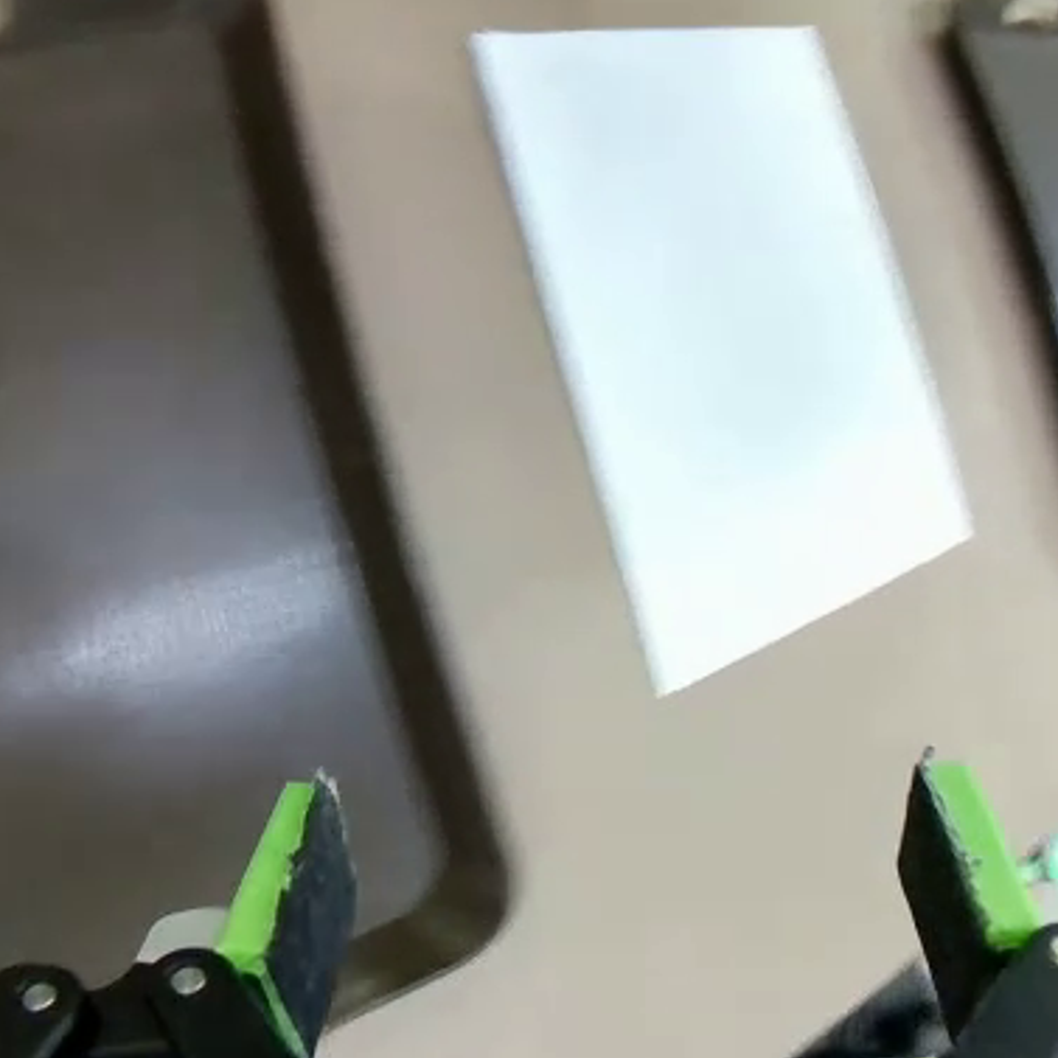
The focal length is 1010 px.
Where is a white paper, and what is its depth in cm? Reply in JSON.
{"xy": [722, 293], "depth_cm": 46.2}
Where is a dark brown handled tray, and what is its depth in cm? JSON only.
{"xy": [54, 565], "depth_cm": 29.8}
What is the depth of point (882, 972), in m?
0.48
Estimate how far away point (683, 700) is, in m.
0.43
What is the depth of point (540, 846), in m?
0.39
